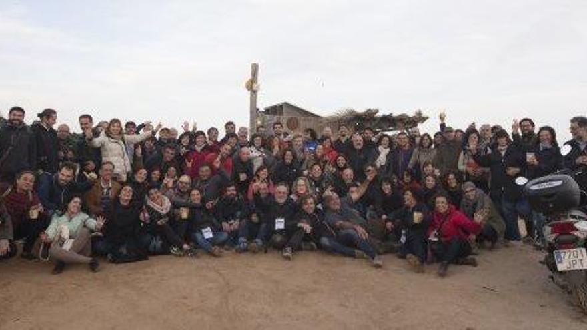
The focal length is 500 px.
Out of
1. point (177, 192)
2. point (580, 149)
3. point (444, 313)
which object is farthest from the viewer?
point (177, 192)

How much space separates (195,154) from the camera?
9.14 m

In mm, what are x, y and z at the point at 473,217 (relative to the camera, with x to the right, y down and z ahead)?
(2775, 803, 7762)

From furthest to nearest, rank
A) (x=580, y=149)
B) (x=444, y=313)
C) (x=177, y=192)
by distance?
(x=177, y=192)
(x=580, y=149)
(x=444, y=313)

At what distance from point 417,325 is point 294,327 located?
1.23m

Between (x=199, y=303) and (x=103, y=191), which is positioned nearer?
(x=199, y=303)

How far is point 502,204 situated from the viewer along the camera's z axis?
802 cm

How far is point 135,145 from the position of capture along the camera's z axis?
8992mm

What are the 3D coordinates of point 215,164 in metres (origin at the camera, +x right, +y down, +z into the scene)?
(-1.34, -0.01, 8.60)

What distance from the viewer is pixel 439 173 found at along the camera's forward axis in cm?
894

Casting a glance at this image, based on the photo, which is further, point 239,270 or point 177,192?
point 177,192

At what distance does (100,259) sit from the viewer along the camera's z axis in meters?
7.00

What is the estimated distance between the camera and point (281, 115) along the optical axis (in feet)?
51.0

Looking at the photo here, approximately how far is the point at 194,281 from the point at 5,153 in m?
3.42

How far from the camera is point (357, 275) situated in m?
6.60

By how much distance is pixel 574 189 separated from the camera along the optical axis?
16.5ft

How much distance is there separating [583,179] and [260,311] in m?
4.01

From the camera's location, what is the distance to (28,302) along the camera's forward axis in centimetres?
542

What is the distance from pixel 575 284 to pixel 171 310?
4.12 m

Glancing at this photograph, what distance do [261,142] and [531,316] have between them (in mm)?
5705

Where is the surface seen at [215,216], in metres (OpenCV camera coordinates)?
(-1.23, 0.81, 7.93)

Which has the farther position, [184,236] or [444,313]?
[184,236]

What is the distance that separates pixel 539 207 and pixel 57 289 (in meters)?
5.36
